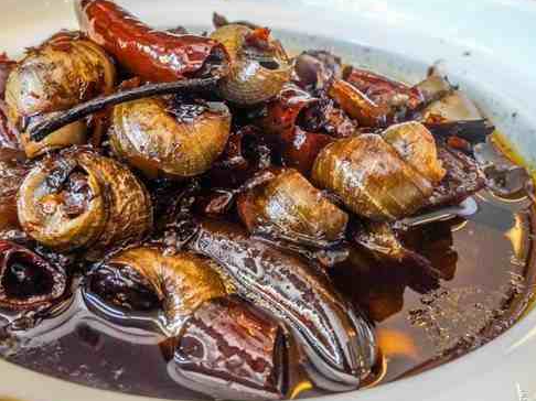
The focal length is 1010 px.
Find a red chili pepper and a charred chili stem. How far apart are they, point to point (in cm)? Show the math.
Red chili pepper: pixel (143, 42), depth ≈ 29.3 cm
Charred chili stem: pixel (106, 101), depth ≈ 27.5 cm
Gap across the image ≈ 2.1 cm
Depth gap = 29.3 − 27.5 = 1.8 cm
Distance = √(gap across the image² + depth gap²) = √(2.1² + 1.8²) = 2.8 cm
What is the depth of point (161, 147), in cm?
27.6
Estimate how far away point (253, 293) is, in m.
0.280
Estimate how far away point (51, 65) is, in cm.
28.7
